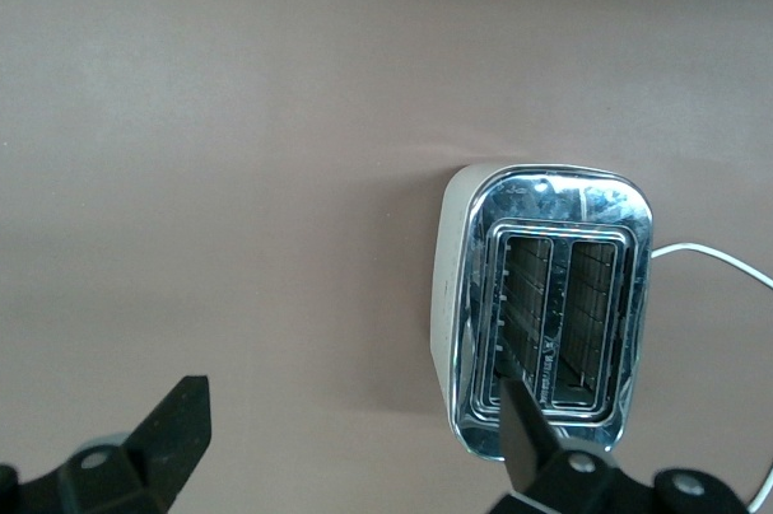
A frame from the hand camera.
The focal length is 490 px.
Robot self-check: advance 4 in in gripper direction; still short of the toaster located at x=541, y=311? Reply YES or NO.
YES.
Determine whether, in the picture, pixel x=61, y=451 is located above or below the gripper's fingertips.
Below.
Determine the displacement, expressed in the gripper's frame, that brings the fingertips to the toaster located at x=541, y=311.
Right 5.3 in / down 1.9 in / forward 8.9 in.
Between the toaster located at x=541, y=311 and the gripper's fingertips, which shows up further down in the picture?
The gripper's fingertips.
